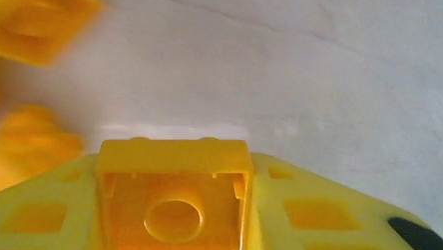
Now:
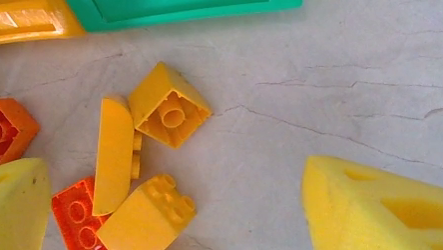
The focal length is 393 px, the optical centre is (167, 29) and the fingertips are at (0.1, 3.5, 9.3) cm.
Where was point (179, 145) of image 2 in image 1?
[50, 60]
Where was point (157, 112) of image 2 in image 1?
[4, 13]
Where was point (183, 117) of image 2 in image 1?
[53, 17]
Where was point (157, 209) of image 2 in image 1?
[18, 171]
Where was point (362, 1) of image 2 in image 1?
out of view
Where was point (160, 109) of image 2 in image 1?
[10, 8]
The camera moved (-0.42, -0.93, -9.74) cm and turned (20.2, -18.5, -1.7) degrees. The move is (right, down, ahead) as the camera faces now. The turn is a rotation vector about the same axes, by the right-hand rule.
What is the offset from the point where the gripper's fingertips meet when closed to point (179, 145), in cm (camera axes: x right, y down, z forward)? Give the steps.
Match in image 1: (50, 60)
Lens distortion: small
Without the rotation = (50, 60) rotated by (-20.2, 18.5, 1.7) degrees = (174, 204)
Shift in y = 204 − 145 = 59 px
Pixels from centre = 204 − 29 = 175 px
Depth = (focal length × move down − pixels from centre × move ahead) / shift = (393 × (-0.93) − 175 × (-9.74)) / 59 = (-365.49 − (-1704.5)) / 59 = 1339.01 / 59 = 22.7 cm
Right of the camera = (x − centre x) × depth / focal length = (179 − 167) × 22.7 / 393 = 0.7 cm
Down from the camera = (y − centre y) × depth / focal length = (145 − 29) × 22.7 / 393 = 6.7 cm
From the fingertips = (right, down, depth) − fingertips = (0.7, 6.7, 22.7) − (0.1, 3.5, 9.3) = (0.6, 3.2, 13.4) cm
Between the fingers? no
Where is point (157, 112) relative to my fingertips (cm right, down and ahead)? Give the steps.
Match in image 1: (4, 13)
Lens distortion: small
Without the rotation = (4, 13) rotated by (-20.2, 18.5, 1.7) degrees = (135, 150)
Shift in y = 150 − 112 = 38 px
Pixels from centre = 150 − 29 = 121 px
Depth = (focal length × move down − pixels from centre × move ahead) / shift = (393 × (-0.93) − 121 × (-9.74)) / 38 = (-365.49 − (-1178.54)) / 38 = 813.05 / 38 = 21.4 cm
Right of the camera = (x − centre x) × depth / focal length = (157 − 167) × 21.4 / 393 = -0.5 cm
Down from the camera = (y − centre y) × depth / focal length = (112 − 29) × 21.4 / 393 = 4.5 cm
From the fingertips = (right, down, depth) − fingertips = (-0.5, 4.5, 21.4) − (0.1, 3.5, 9.3) = (-0.6, 1.0, 12.1) cm
Between the fingers? no
